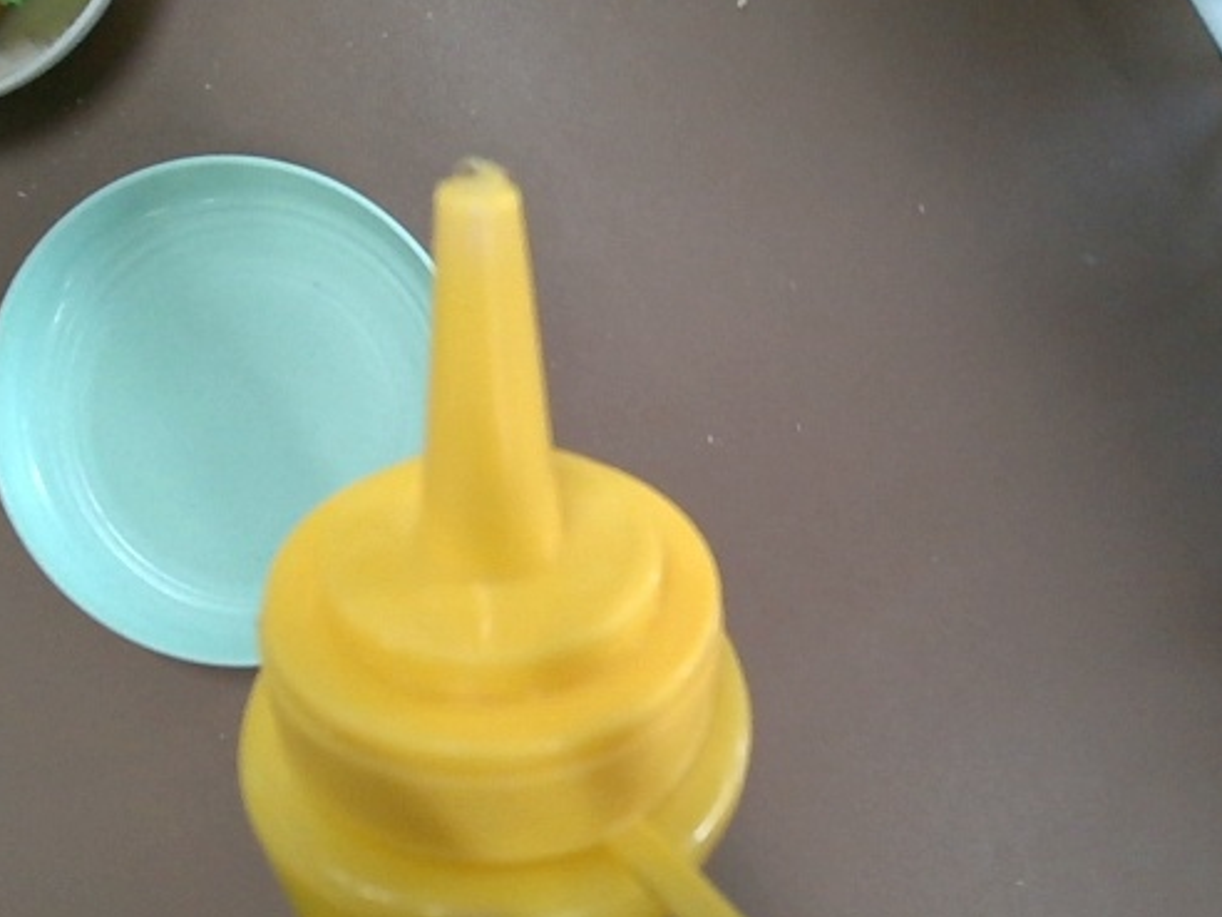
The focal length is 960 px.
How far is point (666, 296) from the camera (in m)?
0.40
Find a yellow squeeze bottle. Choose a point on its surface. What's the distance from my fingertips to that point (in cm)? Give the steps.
Where the fingertips would meet: pixel (534, 888), depth ≈ 16.4 cm
Yellow squeeze bottle: pixel (495, 751), depth ≈ 9.7 cm
Ahead = object depth - fingertip depth = 9.7 - 16.4 = -6.7 cm
Right of the fingertips ≈ 0.0 cm
Down from the fingertips ≈ -3.8 cm
Straight-line distance = √(ahead² + right² + down²) = √((-6.7)² + 0.0² + (-3.8)²) = 7.7 cm
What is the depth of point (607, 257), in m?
0.40
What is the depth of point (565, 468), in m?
0.14
